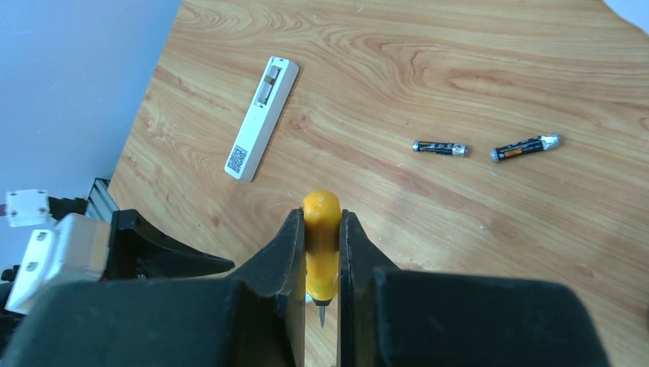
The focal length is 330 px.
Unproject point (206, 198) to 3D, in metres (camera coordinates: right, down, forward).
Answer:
(-0.156, 0.023, 0.445)

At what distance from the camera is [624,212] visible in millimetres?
195

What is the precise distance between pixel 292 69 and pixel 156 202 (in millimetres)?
318

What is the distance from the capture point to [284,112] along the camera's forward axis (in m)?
0.386

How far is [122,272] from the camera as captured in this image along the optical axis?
0.257 meters

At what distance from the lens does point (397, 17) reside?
1.039 ft

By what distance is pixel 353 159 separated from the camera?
316 millimetres

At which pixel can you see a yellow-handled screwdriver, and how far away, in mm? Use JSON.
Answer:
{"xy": [321, 245], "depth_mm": 131}

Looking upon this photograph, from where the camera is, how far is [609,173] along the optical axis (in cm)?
20.2

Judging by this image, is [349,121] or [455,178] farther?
[349,121]

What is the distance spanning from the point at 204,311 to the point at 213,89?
19.62 inches

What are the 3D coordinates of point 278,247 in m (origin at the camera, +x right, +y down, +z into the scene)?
(-0.013, 0.020, 0.100)

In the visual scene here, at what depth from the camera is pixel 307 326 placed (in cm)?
31.2

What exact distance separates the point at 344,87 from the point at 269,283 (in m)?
0.295

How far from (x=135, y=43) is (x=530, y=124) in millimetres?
666

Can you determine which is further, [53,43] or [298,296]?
[53,43]

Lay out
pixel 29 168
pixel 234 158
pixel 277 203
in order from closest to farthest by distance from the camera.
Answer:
pixel 277 203 → pixel 234 158 → pixel 29 168

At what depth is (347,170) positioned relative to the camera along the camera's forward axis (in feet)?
1.044
